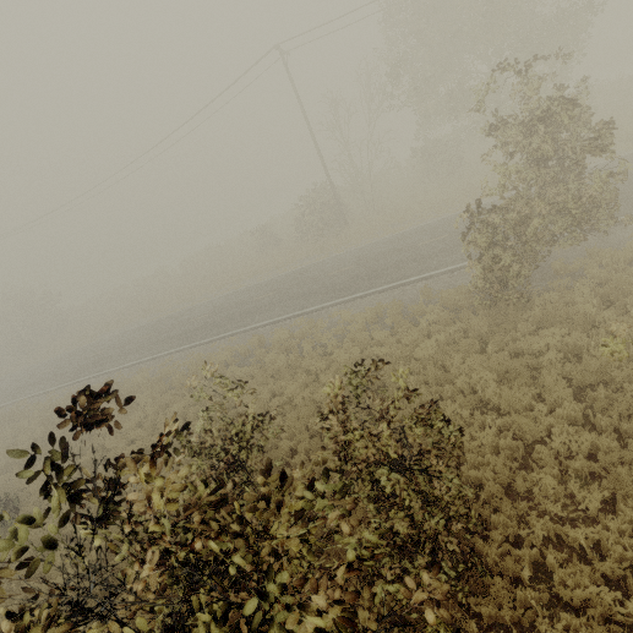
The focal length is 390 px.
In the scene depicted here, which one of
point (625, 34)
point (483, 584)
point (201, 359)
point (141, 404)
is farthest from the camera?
point (625, 34)

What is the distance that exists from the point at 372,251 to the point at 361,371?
17245mm

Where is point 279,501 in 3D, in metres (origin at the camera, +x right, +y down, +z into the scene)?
(-0.27, 1.36, 2.78)

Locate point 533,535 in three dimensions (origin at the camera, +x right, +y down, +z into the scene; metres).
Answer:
(3.51, 3.56, 6.09)

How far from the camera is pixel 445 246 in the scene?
18032 millimetres

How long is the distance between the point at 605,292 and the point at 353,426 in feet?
30.2

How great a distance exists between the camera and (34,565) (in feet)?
6.51

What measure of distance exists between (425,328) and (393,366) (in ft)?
6.54

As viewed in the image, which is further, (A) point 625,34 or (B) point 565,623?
(A) point 625,34

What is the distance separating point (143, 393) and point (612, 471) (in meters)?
17.4

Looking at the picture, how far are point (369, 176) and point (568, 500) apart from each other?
25.8m

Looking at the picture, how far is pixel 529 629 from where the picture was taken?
5.28 m

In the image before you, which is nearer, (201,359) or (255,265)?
(201,359)

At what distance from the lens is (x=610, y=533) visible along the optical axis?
568 cm

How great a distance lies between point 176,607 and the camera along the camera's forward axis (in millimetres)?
2574

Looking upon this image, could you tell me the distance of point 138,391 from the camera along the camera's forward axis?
18785 mm

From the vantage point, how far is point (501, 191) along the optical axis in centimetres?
984

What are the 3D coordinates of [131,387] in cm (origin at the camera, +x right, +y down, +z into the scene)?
(-923, 360, 1934)

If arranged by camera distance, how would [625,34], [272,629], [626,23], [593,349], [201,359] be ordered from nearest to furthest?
[272,629] → [593,349] → [201,359] → [626,23] → [625,34]

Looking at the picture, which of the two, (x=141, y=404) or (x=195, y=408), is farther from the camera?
(x=141, y=404)

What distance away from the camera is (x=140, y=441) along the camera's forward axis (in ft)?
45.5

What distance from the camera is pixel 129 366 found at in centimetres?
2347
